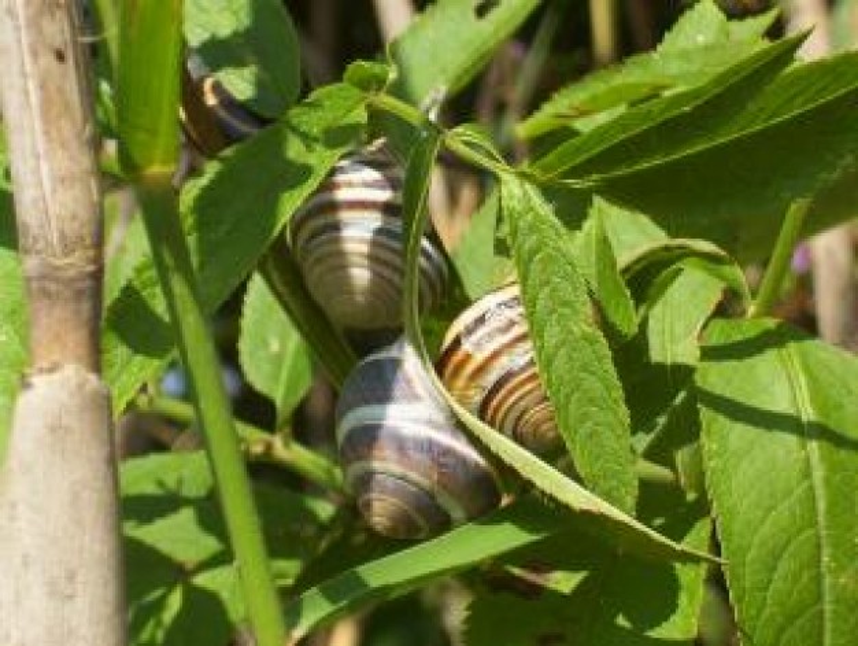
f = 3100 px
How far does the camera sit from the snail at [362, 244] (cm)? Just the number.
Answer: 32.6
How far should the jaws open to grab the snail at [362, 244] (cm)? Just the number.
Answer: 2.0
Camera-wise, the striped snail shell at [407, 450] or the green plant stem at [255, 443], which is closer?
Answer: striped snail shell
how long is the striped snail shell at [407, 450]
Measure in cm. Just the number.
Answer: 1.9
